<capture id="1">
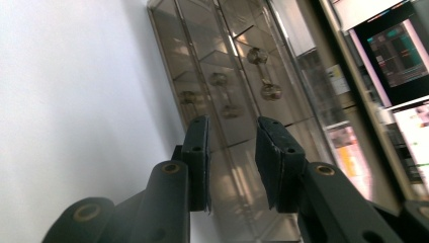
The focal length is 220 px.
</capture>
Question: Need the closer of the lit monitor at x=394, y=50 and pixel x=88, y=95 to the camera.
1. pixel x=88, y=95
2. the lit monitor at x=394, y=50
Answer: 1

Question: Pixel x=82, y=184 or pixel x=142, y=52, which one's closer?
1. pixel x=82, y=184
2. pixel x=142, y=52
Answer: 1

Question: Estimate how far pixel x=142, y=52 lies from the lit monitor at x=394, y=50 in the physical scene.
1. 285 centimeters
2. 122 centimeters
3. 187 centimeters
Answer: 3

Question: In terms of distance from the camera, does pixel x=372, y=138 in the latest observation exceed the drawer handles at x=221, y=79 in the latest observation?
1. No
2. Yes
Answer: 2

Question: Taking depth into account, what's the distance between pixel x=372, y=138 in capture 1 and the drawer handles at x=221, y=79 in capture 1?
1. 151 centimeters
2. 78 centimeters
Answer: 1

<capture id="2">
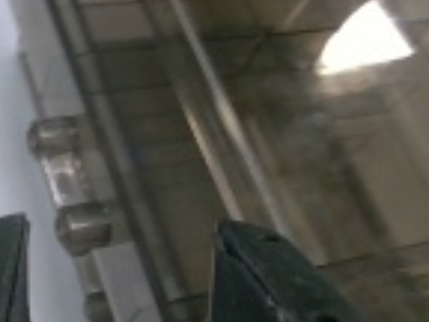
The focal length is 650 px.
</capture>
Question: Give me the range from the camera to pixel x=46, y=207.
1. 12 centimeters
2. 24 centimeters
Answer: 2

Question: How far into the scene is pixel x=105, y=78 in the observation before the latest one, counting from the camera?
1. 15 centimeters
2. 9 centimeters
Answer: 1

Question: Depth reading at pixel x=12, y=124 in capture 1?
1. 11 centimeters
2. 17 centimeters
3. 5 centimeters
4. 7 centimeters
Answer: 1

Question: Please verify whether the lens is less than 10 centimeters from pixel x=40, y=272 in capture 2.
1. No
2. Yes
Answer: 1

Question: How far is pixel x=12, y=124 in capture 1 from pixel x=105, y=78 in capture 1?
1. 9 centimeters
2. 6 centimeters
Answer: 2

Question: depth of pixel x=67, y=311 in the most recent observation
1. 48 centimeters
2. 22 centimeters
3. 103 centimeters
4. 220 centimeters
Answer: 2

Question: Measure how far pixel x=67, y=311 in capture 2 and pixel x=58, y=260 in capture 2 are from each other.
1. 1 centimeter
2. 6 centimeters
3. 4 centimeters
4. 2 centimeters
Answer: 4

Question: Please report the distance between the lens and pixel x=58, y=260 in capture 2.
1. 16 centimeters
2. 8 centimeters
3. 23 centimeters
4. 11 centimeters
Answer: 3

